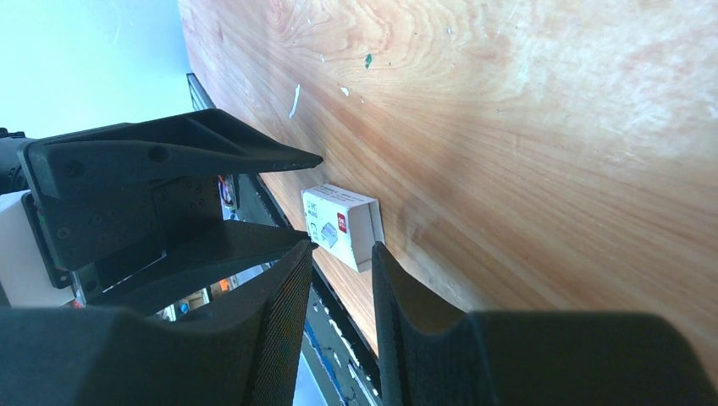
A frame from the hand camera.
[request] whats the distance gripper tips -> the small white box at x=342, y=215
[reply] 0.7 inches
